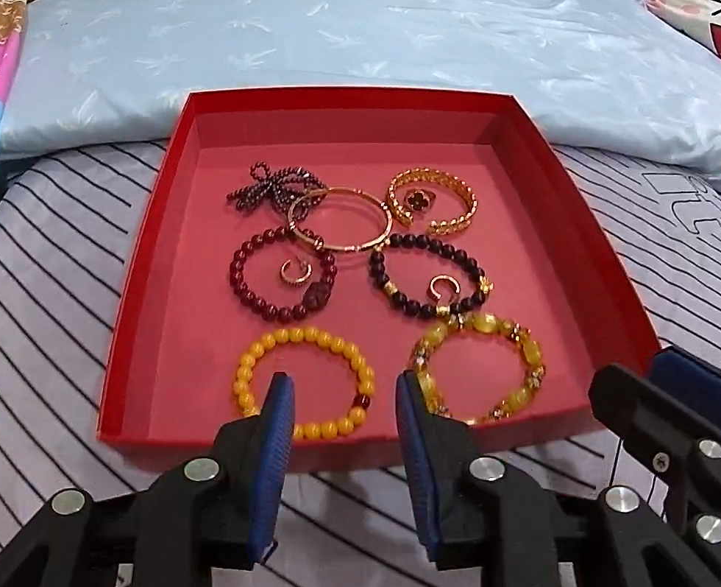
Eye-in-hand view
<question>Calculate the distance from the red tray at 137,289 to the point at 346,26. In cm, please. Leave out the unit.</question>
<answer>33.9</answer>
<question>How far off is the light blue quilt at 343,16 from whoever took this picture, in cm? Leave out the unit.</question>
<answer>40.4</answer>
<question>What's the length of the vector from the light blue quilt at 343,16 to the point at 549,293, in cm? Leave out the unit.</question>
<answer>34.7</answer>
